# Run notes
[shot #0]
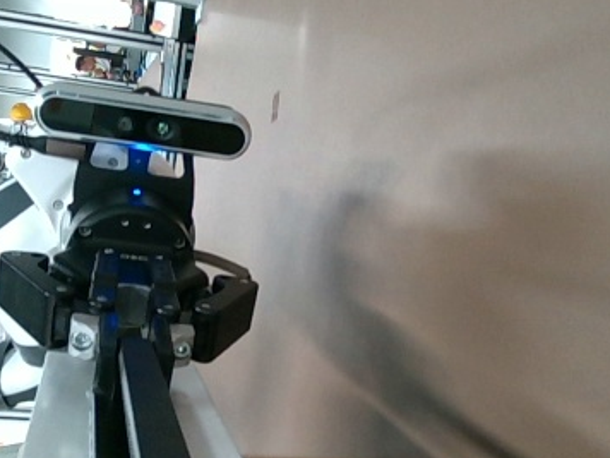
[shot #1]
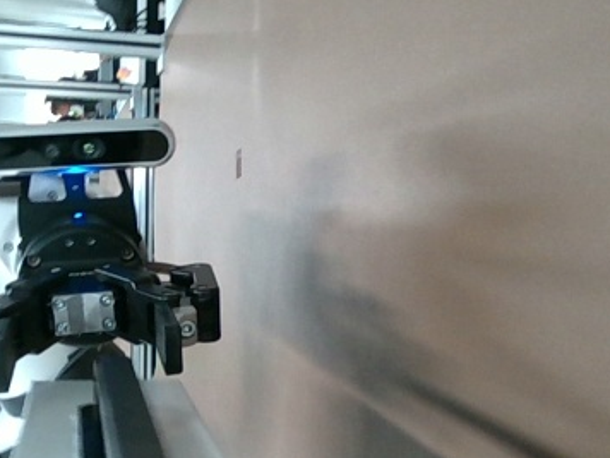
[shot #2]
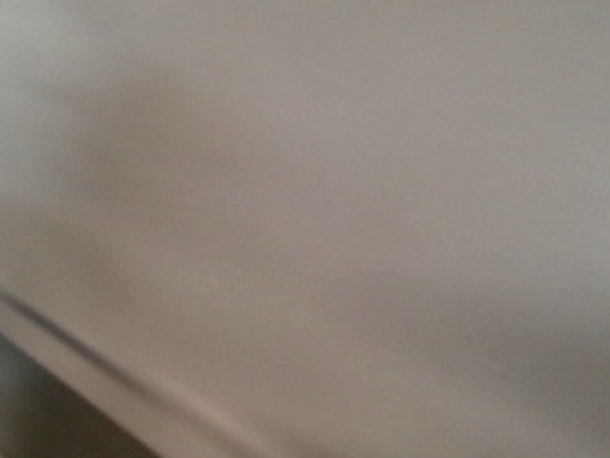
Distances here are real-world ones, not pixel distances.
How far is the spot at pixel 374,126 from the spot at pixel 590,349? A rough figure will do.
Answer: About 5 in.
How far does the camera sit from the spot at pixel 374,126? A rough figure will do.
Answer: About 11 in.
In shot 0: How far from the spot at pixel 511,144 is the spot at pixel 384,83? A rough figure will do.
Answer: About 6 in.
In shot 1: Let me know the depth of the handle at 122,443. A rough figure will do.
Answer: About 6 in.
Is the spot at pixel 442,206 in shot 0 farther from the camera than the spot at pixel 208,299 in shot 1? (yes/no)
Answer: Yes.
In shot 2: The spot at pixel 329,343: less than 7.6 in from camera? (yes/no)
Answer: No.
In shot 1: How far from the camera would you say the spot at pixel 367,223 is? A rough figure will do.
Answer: About 16 in.
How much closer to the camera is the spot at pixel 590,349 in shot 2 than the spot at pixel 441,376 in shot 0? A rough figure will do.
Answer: 4 in.
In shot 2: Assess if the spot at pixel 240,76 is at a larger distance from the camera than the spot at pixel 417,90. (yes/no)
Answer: Yes.
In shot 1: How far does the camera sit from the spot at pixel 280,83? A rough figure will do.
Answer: About 23 in.
